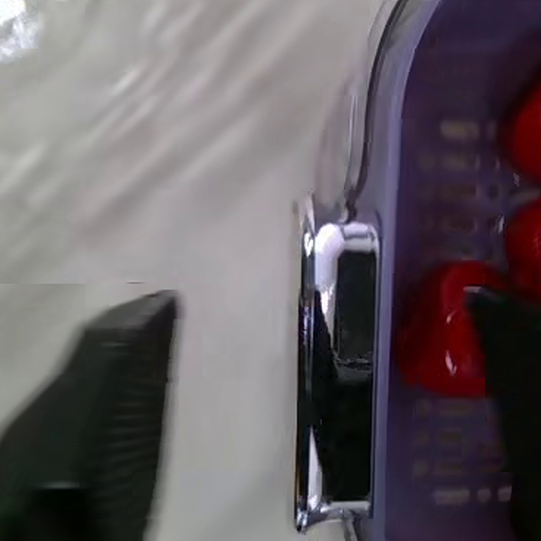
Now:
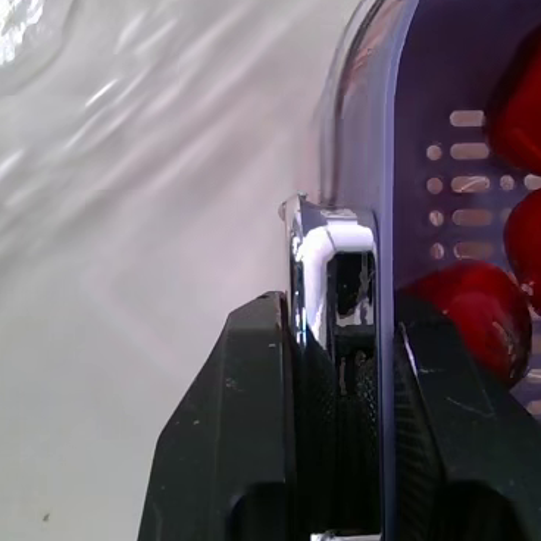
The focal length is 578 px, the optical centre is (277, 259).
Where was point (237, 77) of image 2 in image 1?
[267, 64]
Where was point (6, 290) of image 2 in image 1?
[30, 289]
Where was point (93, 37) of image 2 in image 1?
[117, 24]
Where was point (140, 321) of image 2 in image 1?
hidden
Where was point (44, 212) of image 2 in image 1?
[68, 208]
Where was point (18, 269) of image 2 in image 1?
[42, 268]
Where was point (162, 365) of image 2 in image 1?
[192, 365]
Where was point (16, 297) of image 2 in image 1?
[41, 297]
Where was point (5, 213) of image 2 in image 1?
[27, 210]
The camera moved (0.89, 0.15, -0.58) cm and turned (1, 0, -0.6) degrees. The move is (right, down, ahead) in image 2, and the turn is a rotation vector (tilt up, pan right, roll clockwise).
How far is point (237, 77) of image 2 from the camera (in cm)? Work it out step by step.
Match in image 1: (267, 64)
Lens distortion: small
Without the rotation = (267, 64) rotated by (-1, 0, 0.6) degrees = (269, 75)
Parallax in x = 269 - 237 = 32 px
Pixels from centre = 269 - 277 = -8 px
Depth = (focal length * move right - pixels from centre * move ahead) / parallax = (578 * 0.89 - (-8) * (-0.58)) / 32 = (514.42 - 4.64) / 32 = 509.78 / 32 = 15.9 cm
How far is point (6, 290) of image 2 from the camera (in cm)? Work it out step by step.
Match in image 1: (30, 289)
Lens distortion: small
Without the rotation = (30, 289) rotated by (-1, 0, 0.6) degrees = (29, 297)
Parallax in x = 29 - 6 = 23 px
Pixels from centre = 29 - 277 = -248 px
Depth = (focal length * move right - pixels from centre * move ahead) / parallax = (578 * 0.89 - (-248) * (-0.58)) / 23 = (514.42 - 143.84) / 23 = 370.58 / 23 = 16.1 cm
